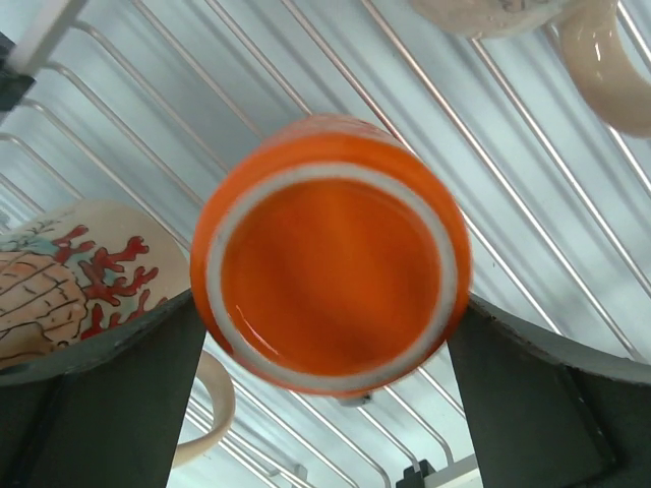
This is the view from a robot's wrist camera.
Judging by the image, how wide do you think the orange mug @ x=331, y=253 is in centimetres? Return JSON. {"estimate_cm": 7.7}
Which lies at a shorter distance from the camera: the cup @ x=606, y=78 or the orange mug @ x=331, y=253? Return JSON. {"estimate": "orange mug"}
